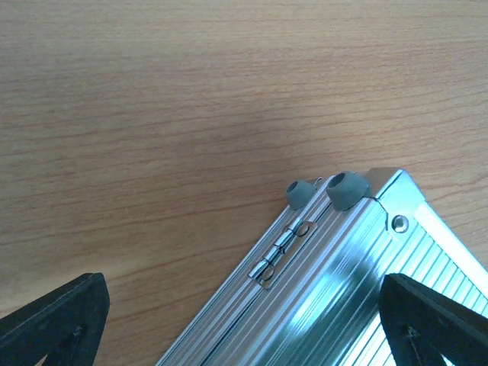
Operator: Exercise: find the lateral displacement from the fingertips to the dangling latch at (x=267, y=271). Roughly is fine. Tell me briefly.
Robot: Looks like 1 cm to the right.
